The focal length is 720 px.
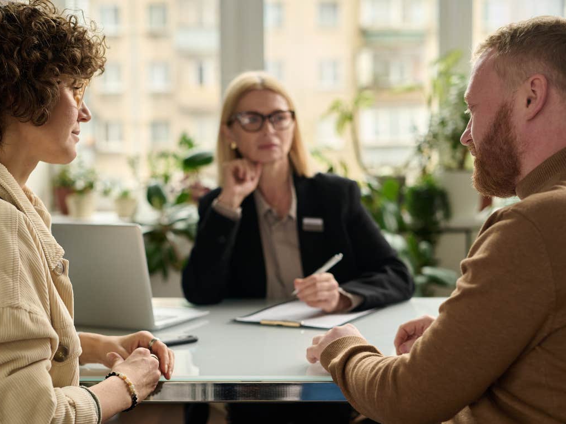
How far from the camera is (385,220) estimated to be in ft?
11.1

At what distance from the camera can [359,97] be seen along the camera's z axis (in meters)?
3.77

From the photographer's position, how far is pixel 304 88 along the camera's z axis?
3.85 m

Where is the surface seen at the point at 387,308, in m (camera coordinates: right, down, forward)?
(0.30, 0.28, 2.07)

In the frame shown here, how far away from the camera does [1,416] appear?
1.01 metres

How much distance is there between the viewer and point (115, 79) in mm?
3907

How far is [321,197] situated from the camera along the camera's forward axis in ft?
8.10

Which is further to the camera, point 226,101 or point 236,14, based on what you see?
point 236,14

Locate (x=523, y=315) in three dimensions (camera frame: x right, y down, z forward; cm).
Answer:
(35, 15, 103)

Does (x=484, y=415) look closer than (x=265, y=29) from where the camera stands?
Yes

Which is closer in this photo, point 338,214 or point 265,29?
point 338,214

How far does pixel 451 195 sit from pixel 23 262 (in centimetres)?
277

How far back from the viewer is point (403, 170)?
382 cm

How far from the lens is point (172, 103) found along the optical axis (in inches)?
152

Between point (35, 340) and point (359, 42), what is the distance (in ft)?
10.2

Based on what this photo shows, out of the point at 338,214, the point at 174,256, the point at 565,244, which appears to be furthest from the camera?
the point at 174,256

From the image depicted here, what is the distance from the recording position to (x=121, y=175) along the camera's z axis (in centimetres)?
395

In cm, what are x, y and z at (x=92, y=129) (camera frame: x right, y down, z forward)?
(-105, -45, 393)

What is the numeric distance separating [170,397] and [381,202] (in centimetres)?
219

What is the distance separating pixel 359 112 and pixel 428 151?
17.7 inches

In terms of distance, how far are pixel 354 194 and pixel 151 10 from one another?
1955 millimetres

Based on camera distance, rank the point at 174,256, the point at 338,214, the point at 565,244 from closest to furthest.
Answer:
the point at 565,244, the point at 338,214, the point at 174,256

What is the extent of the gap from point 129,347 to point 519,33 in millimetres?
994
